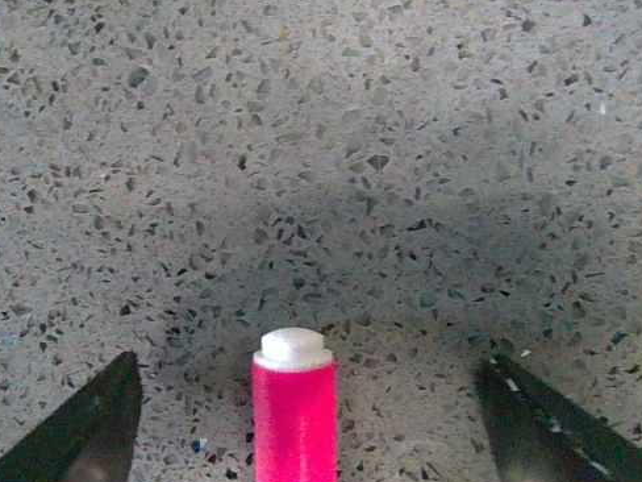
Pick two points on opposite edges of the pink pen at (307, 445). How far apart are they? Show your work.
Actual size ≈ 1.4 cm
Edge pixels: (256, 446), (336, 445)
Size in pixels = √((336 − 256)² + (446 − 445)²) = 80 px
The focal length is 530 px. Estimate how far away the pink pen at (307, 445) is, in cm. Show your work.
Depth = focal length × actual size ÷ size in pixels = 530 × 1.4 ÷ 80 = 9.3 cm
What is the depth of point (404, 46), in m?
0.10
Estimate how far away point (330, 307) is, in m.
0.10
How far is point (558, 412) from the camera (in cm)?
8.0
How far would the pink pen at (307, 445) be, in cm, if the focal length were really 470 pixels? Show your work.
Depth = focal length × actual size ÷ size in pixels = 470 × 1.4 ÷ 80 = 8.2 cm
